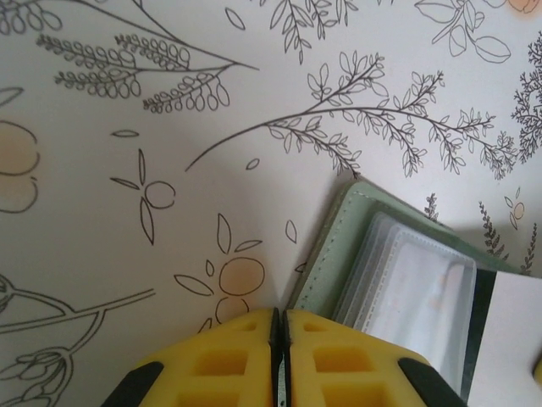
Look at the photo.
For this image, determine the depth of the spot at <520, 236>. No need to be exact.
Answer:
The spot at <520, 236> sits about 14 centimeters away.
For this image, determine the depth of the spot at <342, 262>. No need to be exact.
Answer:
The spot at <342, 262> sits about 10 centimeters away.
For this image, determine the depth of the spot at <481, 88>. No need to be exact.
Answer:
The spot at <481, 88> sits about 12 centimeters away.
